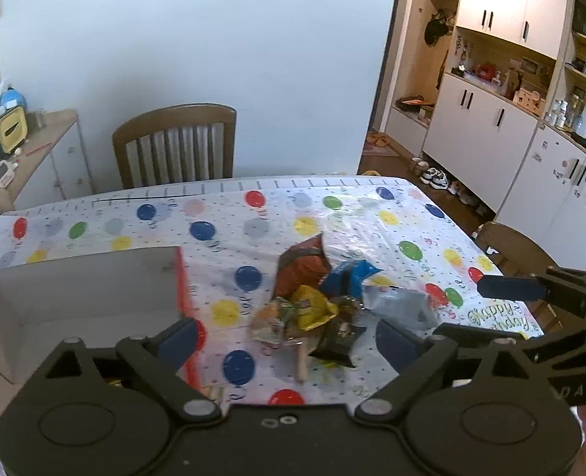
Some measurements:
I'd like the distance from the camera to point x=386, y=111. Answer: 278.5 cm
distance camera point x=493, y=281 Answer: 21.0 cm
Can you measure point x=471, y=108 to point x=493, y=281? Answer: 226.0 cm
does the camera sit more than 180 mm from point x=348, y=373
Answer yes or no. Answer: yes
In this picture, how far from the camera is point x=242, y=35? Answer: 90.1 cm
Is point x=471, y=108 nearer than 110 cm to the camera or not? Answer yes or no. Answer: no
